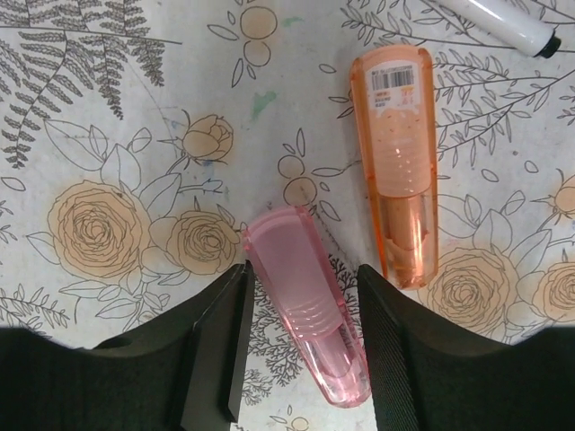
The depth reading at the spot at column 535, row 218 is 14.2 cm.
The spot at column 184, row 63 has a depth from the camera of 13.9 cm.
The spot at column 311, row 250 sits 13.8 cm from the camera.
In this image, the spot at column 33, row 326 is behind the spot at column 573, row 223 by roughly 2.3 cm.
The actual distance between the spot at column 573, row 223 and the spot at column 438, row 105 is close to 7.0 cm.
